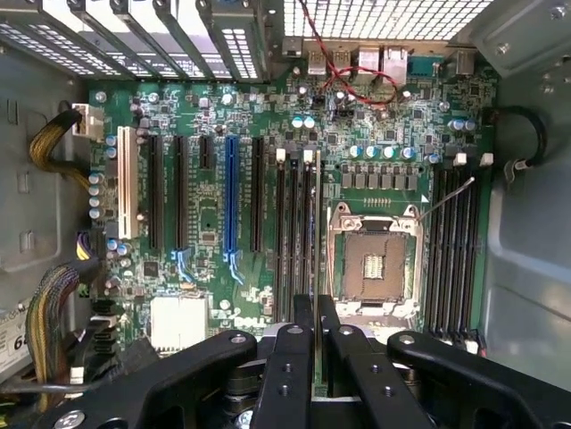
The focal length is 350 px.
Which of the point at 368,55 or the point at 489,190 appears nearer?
the point at 368,55

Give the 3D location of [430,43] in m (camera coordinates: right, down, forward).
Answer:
(0.099, -0.119, 0.237)

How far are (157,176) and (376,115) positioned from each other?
0.178 metres

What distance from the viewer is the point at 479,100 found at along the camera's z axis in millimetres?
274

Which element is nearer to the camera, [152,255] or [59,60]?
[59,60]

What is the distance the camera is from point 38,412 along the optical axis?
0.738ft

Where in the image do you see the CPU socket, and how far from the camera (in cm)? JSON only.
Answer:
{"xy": [375, 259], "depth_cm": 28.4}

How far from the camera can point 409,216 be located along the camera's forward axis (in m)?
0.280

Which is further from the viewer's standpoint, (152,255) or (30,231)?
(152,255)

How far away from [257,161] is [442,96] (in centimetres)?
15.4

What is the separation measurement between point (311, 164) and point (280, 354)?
0.189 m

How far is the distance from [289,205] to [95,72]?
176 mm

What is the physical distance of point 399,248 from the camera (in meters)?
0.283

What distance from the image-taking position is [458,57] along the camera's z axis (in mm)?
247

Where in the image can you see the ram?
(318, 222)

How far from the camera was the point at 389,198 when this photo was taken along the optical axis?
0.921 ft

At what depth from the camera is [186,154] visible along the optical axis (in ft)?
0.900

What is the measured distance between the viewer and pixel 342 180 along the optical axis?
27.5cm

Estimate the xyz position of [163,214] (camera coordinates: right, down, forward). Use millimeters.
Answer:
(-98, -3, 283)
